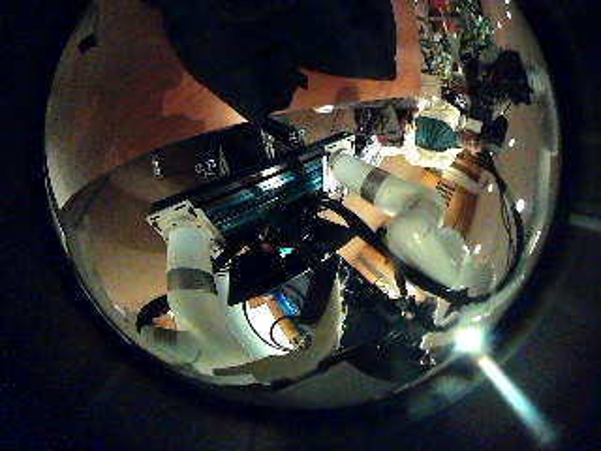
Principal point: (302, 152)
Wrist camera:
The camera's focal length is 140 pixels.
The spot at 278,49 is at a depth of 19 centimeters.
The spot at 231,230 has a depth from the camera of 31 centimeters.
Along the camera's viewing axis, the spot at 352,196 is 202 centimeters out.
The distance between the camera and the spot at 275,32 comes out to 17 centimeters.
The spot at 355,100 has a depth from the camera of 32 centimeters.
From where the picture was taken, the spot at 254,271 is about 29 centimeters away.
From where the picture was taken, the spot at 267,271 is about 28 centimeters away.
The direct distance between the spot at 267,271 and the spot at 275,32 works out to 49 centimeters.
